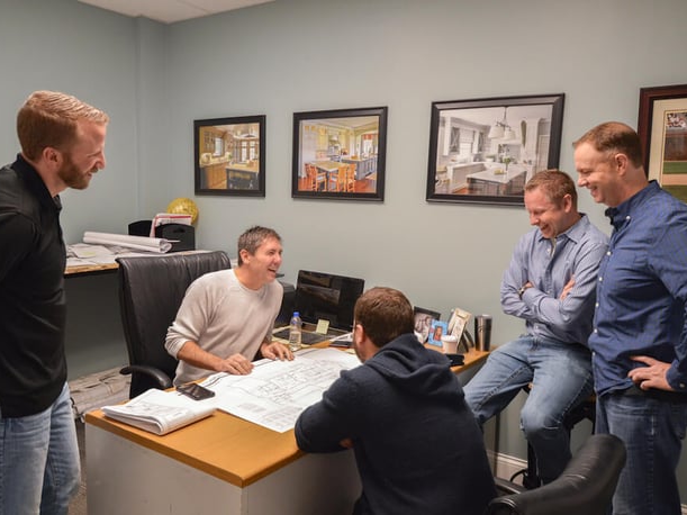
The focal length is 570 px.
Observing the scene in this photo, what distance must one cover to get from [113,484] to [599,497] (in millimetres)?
1309

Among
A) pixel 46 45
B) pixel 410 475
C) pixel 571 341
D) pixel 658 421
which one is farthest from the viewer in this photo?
pixel 46 45

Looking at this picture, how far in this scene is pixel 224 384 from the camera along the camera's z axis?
76.4 inches

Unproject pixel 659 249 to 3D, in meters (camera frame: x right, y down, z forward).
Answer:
(0.90, -0.02, 1.62)

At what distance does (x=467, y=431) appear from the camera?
140 cm

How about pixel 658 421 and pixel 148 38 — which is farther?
pixel 148 38

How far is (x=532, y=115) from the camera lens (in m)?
2.69

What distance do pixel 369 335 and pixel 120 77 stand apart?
3207mm

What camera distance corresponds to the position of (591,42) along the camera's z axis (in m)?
2.54

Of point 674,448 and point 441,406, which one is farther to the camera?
point 674,448

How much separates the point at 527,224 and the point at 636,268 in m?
1.09

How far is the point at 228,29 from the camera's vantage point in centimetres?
371

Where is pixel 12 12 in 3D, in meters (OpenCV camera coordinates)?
(-1.93, -1.42, 3.28)

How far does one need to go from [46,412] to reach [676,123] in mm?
2535

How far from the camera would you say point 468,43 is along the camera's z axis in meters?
2.84

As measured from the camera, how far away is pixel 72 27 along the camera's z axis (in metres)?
3.58

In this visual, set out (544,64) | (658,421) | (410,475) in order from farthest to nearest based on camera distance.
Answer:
(544,64) → (658,421) → (410,475)

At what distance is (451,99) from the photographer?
9.50 ft

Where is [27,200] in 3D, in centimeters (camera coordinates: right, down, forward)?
(-76, -14, 136)

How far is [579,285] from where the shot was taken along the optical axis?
82.2 inches

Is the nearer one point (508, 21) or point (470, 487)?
point (470, 487)

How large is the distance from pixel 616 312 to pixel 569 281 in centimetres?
46

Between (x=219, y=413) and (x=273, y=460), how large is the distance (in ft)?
1.12
